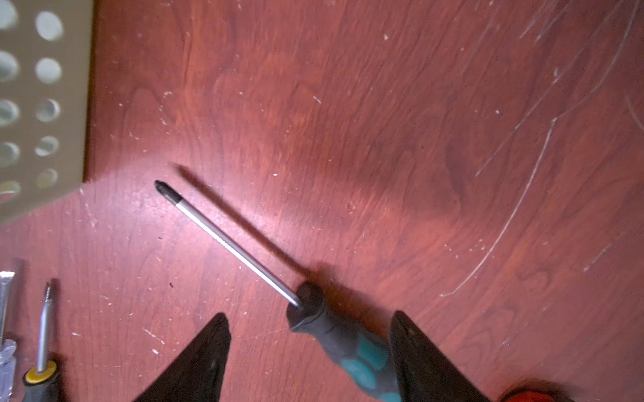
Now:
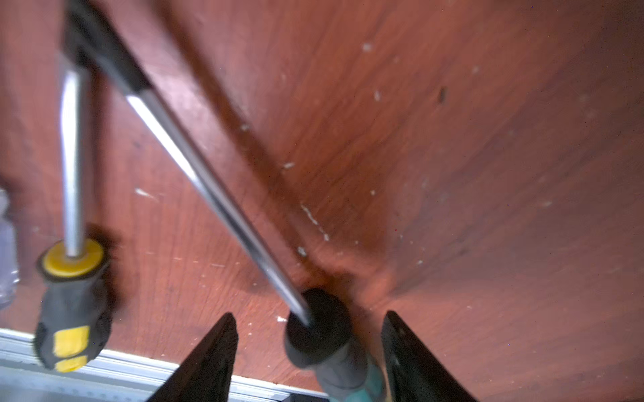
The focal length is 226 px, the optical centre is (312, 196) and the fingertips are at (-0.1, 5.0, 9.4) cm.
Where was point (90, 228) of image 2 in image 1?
[50, 355]
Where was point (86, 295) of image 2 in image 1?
[44, 394]
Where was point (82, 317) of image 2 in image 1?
out of view
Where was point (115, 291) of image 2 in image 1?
[63, 392]
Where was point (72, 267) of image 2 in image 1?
[39, 377]
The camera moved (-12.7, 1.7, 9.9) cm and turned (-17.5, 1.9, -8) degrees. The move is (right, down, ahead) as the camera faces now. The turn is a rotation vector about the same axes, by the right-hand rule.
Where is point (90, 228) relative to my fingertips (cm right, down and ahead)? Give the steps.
In image 1: (50, 355)
Lens distortion: small, but non-square pixels can throw off triangulation
Depth by eye ≈ 8.0 cm
Right of the camera = (x − centre x) × depth ÷ focal length = (90 − 312) × 8.0 ÷ 226 = -7.9 cm
Down from the camera = (y − centre y) × depth ÷ focal length = (228 − 196) × 8.0 ÷ 226 = 1.1 cm
From the fingertips = (right, down, depth) − fingertips = (-7.9, 1.1, 8.0) − (-0.1, 5.0, 9.4) = (-7.8, -3.9, -1.4) cm
Between the fingers? no
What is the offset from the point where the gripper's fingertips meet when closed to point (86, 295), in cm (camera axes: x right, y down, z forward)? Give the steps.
In image 1: (44, 394)
Lens distortion: small, but non-square pixels can throw off triangulation
Depth by eye ≈ 8.6 cm
Right of the camera ≈ -8.6 cm
Down from the camera ≈ 3.6 cm
From the fingertips = (right, down, depth) − fingertips = (-8.6, 3.6, 8.6) − (-0.1, 5.0, 9.4) = (-8.5, -1.4, -0.8) cm
Between the fingers? no
